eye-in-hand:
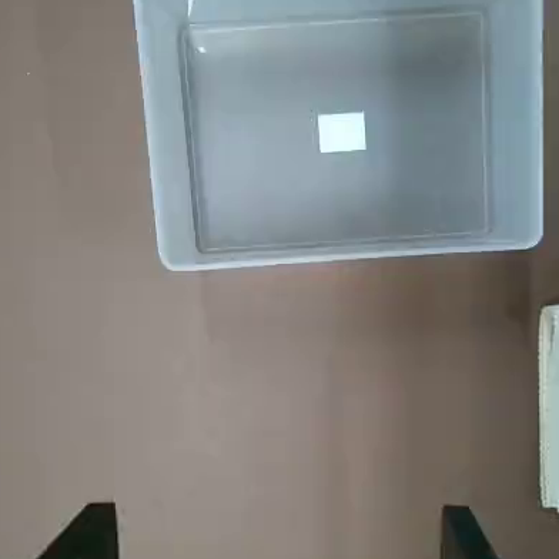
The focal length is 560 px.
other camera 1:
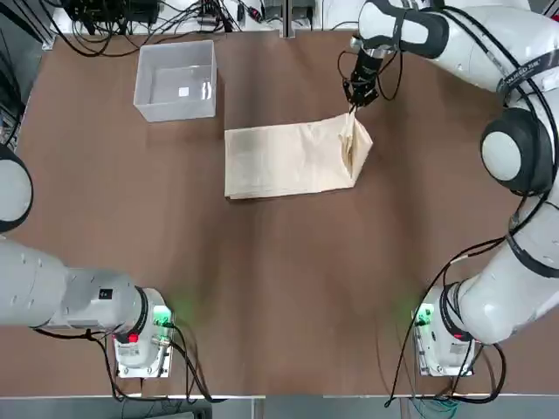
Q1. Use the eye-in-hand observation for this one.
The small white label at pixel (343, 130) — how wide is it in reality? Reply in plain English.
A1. 4.6 centimetres, roughly.

